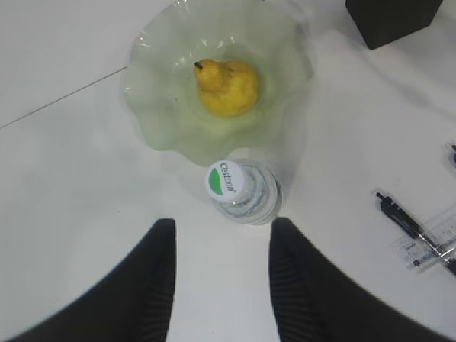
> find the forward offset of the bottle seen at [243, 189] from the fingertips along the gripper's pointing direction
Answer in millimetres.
142
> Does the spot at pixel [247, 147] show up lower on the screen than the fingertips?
no
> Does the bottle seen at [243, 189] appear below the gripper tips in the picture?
no
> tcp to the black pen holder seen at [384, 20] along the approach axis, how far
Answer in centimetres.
30.7
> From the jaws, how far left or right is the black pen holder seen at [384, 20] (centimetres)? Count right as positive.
+17.0
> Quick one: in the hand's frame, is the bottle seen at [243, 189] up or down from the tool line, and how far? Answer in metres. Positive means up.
-0.054
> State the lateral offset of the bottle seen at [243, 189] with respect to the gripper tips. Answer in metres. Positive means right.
+0.018
